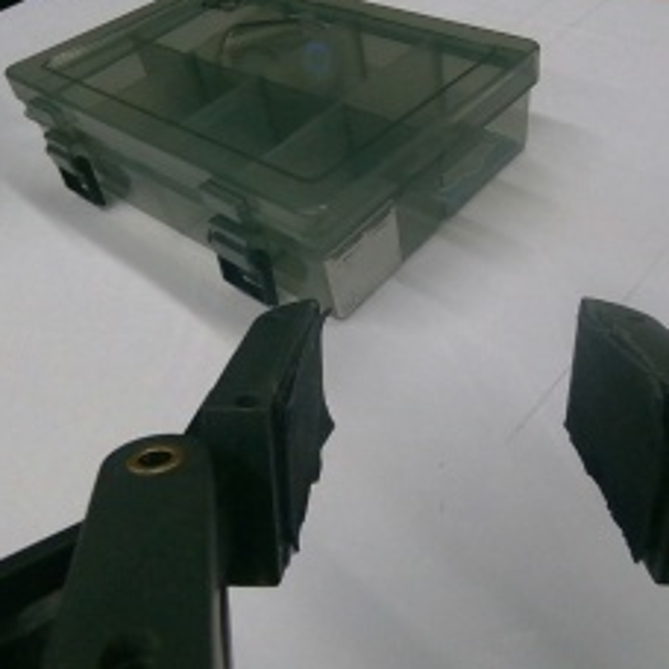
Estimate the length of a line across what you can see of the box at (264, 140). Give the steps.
True size ≈ 20.8 cm
Opposite edges: (10, 84), (477, 188)
Size in the image = √((477 − 10)² + (188 − 84)²) = 478 px
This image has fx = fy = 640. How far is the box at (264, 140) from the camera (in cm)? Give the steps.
Depth = focal length × true size / size in the image = 640 × 20.8 / 478 = 27.8 cm
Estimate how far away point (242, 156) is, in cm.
21.3
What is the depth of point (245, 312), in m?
0.24
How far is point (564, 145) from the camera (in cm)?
28.1
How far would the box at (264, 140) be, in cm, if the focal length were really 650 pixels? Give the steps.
Depth = focal length × true size / size in the image = 650 × 20.8 / 478 = 28.3 cm
